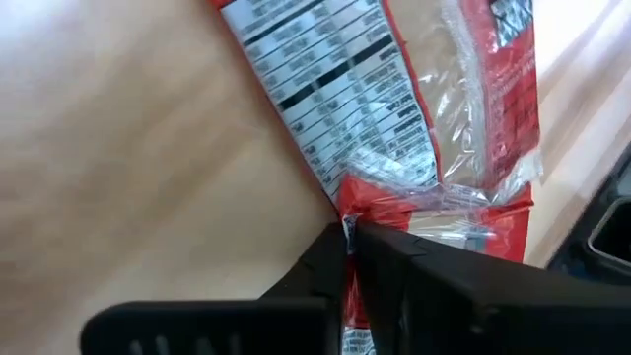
The Euclidean distance from the crimped seal @ column 370, row 201 to the surface at column 359, row 144 measures 0.019 m.
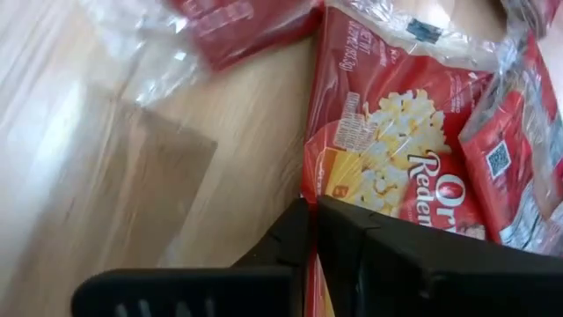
The Euclidean distance from the squarish Orville Redenbacher packet @ column 397, row 167 to the surface at column 376, row 145 measures 0.013 m.
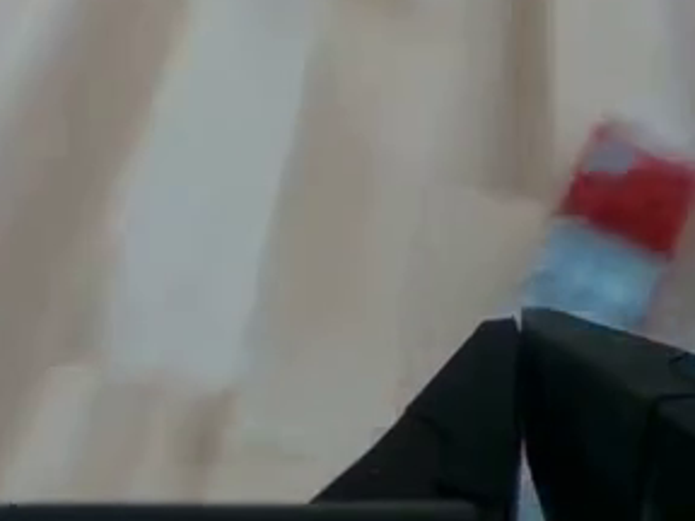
The Euclidean distance from the surface at column 240, row 75 to the surface at column 404, row 249 measures 0.080 m.
